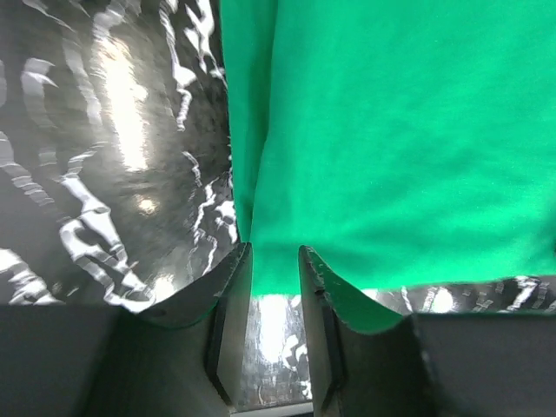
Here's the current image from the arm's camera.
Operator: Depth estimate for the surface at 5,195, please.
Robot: ~16.0 centimeters
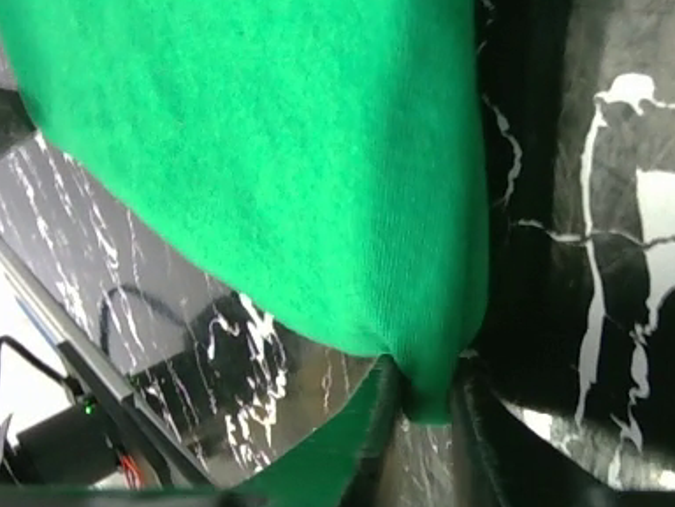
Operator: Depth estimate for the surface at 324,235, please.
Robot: ~13.8 centimeters
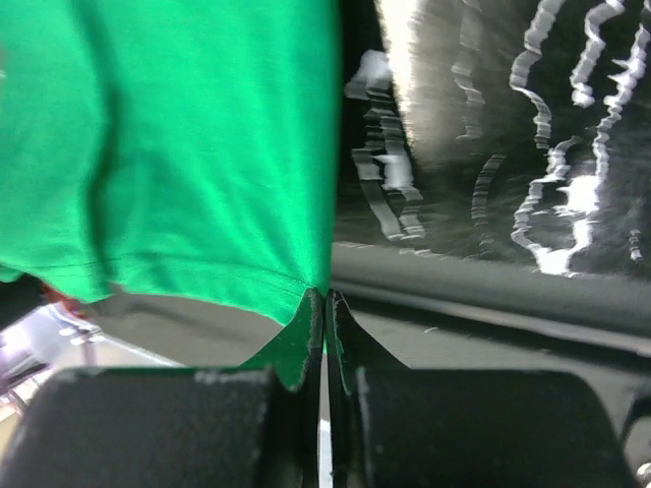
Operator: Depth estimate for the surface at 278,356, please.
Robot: ~8.6 centimeters
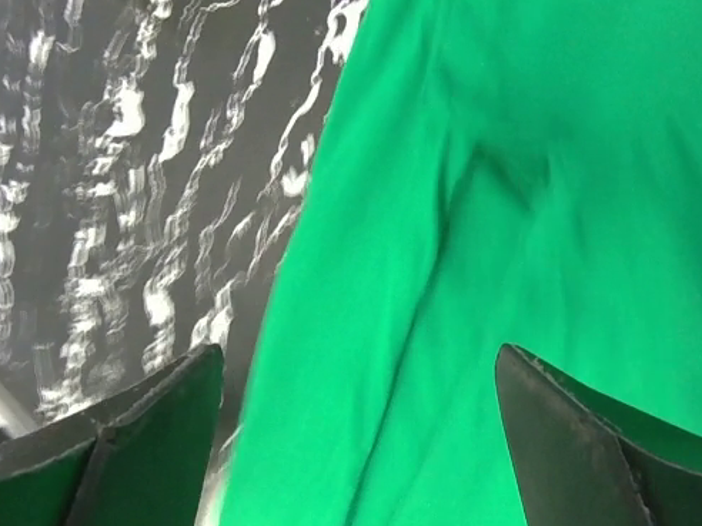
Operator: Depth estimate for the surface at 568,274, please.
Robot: ~23.4 centimeters
